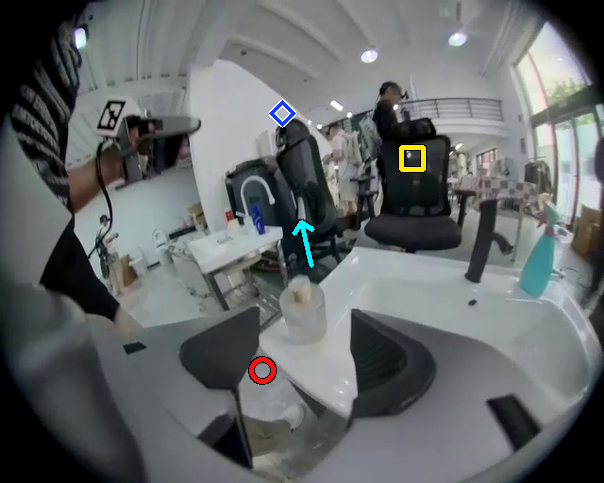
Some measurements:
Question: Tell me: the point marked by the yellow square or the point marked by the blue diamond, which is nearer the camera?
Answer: point marked by the yellow square

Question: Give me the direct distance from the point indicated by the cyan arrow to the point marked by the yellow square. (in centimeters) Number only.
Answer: 97.5

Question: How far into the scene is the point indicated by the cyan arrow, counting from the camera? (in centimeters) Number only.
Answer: 111.0

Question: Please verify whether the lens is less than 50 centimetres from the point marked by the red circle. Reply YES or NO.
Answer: NO

